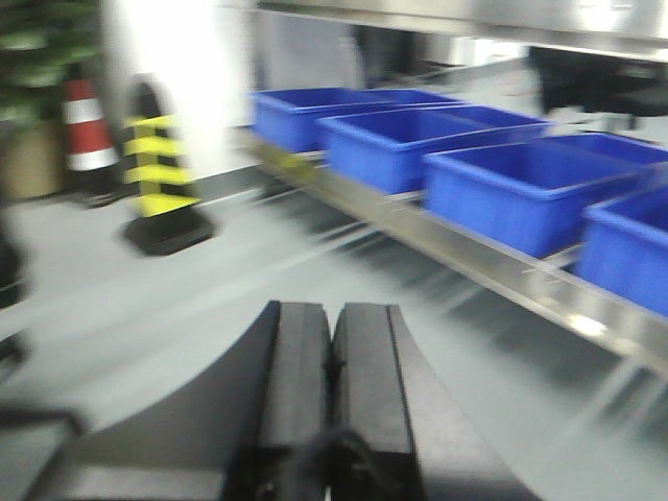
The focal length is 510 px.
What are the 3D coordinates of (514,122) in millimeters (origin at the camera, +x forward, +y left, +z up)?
(2020, -743, 408)

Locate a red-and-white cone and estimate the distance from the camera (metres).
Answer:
(86,130), 2.181 metres

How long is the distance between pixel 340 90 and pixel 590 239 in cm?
140.8

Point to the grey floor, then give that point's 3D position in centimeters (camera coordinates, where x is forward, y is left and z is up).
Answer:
(209, 281), at (179.4, 39.6, -18.9)

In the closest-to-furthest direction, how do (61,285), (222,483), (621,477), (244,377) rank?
1. (222,483)
2. (244,377)
3. (621,477)
4. (61,285)

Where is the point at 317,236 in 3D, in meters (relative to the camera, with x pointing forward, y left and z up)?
(2.085, 0.022, -0.037)

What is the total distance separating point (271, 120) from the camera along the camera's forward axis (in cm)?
191.6

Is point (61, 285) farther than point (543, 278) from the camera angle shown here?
Yes

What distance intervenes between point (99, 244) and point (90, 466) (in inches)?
84.78

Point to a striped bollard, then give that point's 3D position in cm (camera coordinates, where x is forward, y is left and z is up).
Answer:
[156,177], at (186.3, 60.3, 17.8)

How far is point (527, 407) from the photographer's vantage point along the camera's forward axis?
4.166 ft

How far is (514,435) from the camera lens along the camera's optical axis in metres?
1.195

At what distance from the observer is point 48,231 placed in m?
2.164

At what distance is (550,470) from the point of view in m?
1.115

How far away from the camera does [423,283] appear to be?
1766 mm

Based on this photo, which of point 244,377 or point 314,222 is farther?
point 314,222

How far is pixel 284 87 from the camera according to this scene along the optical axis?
221.3 cm

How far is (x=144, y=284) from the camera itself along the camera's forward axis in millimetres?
1785

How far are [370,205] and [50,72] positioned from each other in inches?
54.84

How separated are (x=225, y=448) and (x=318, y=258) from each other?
73.04 inches
